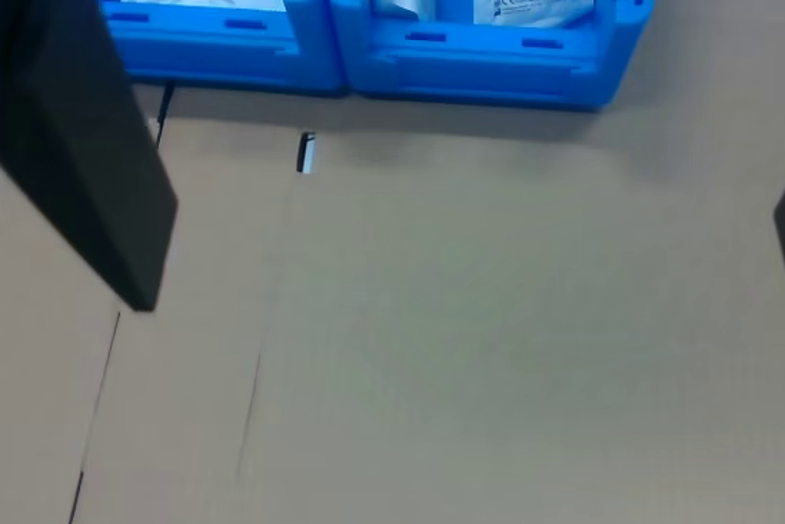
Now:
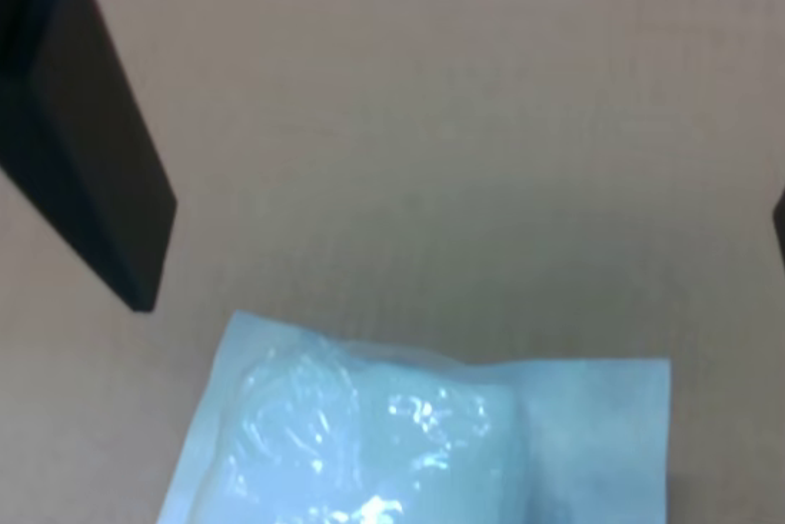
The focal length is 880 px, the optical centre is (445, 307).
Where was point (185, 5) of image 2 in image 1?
[254, 509]
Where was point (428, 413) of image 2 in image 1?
out of view
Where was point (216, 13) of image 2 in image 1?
[273, 514]
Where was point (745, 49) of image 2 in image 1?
[562, 520]
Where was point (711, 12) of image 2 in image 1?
[544, 493]
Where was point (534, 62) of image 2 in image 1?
out of view
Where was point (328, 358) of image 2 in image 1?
out of view
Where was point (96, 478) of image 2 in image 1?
out of view
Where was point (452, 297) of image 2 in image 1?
out of view
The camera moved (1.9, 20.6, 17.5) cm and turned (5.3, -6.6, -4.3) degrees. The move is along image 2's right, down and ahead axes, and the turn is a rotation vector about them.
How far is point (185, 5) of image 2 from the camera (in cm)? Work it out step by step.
In image 1: (254, 509)
Lens distortion: small
Without the rotation = (254, 509) rotated by (-5.3, 6.6, 4.3) degrees = (337, 581)
Shift in y = 581 - 5 = 576 px
Pixels from centre = 581 - 307 = 274 px
Depth = (focal length * move down - pixels from centre * move ahead) / shift = (880 * 20.6 - 274 * 17.5) / 576 = (18128 - 4795) / 576 = 13333 / 576 = 23.1 cm
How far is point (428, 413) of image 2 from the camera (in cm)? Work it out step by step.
In image 1: out of view, so can't triangulate
Depth by eye ≈ 13.2 cm
